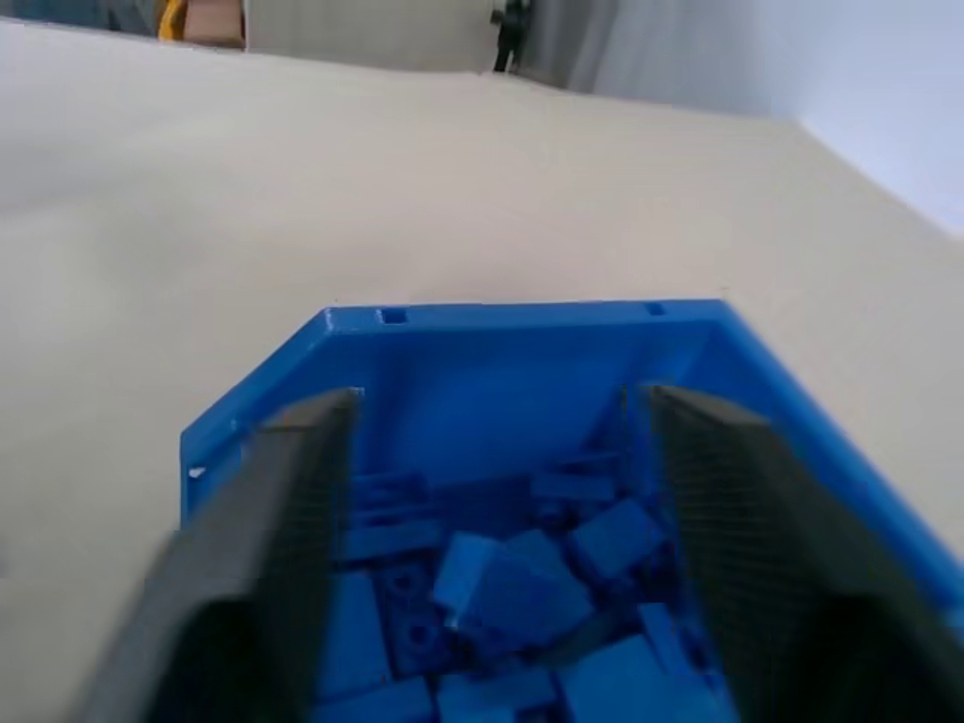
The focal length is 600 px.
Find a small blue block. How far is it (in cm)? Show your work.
Position in the image: (621, 535)
Edge pixels: (600, 513), (633, 567)
Span in pixels = sqrt((633 - 600)^2 + (567 - 513)^2) = 63 px
Actual span: about 2.2 cm
Distance = focal length * actual span / span in pixels = 600 * 2.2 / 63 = 21.0 cm
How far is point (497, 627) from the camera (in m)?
0.17
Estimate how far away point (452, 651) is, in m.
0.17
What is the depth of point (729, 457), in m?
0.08
